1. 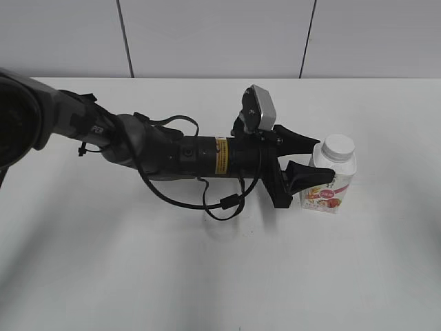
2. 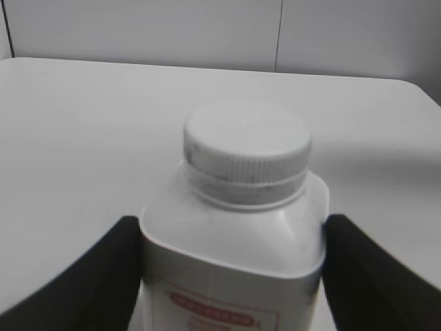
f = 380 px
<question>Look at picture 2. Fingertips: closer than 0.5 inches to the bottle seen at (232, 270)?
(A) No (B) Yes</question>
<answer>(A)</answer>
